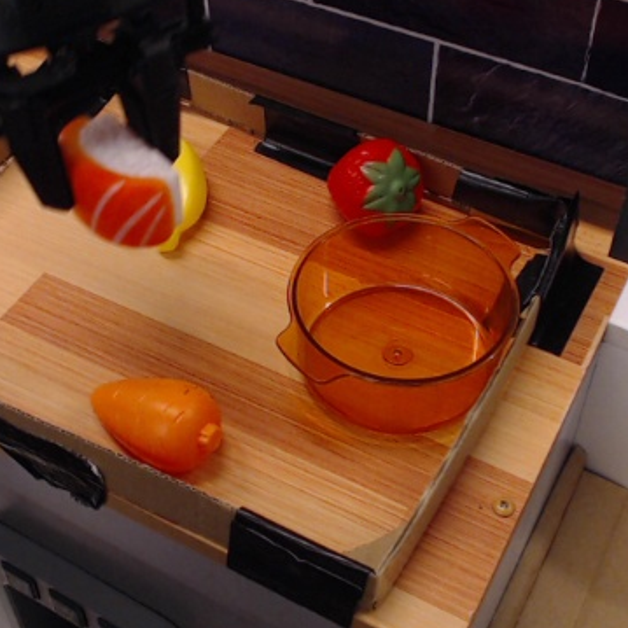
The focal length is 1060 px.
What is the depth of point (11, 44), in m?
0.336
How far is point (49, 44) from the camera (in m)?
0.339
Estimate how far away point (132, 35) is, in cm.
36.8
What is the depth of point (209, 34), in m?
0.376
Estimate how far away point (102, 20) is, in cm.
34.4
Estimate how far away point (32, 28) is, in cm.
33.5
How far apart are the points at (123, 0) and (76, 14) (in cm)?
1.9
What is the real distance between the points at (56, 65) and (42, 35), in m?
0.022
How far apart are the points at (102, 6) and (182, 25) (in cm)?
3.6
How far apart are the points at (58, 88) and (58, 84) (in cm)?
0.1
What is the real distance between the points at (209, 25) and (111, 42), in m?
0.035
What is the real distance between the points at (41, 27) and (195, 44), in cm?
6.1
